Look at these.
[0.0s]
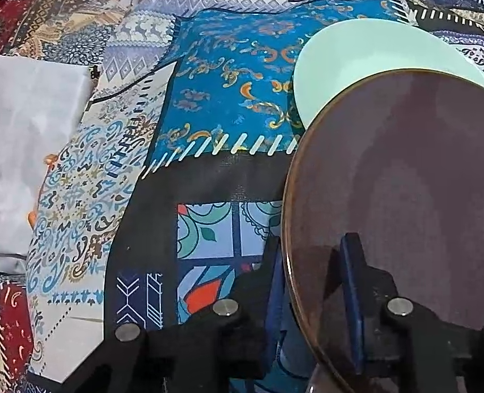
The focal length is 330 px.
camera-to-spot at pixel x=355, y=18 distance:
244 mm
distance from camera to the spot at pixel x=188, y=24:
331 mm
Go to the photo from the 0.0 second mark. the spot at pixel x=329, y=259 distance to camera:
121 mm
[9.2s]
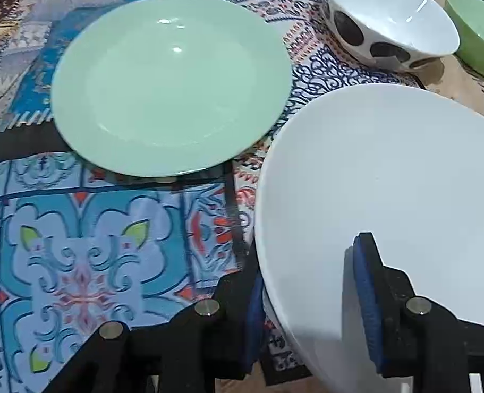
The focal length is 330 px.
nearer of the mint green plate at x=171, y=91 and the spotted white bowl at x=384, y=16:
the mint green plate
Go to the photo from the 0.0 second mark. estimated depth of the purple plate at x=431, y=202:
140 mm
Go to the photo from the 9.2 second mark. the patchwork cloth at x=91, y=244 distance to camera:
180 mm
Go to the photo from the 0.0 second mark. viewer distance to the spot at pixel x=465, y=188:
144 mm
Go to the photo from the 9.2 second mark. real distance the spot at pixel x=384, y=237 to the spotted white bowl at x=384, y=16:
266 mm
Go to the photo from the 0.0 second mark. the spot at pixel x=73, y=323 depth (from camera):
143 mm
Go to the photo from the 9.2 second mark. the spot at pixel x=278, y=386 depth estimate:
150 mm
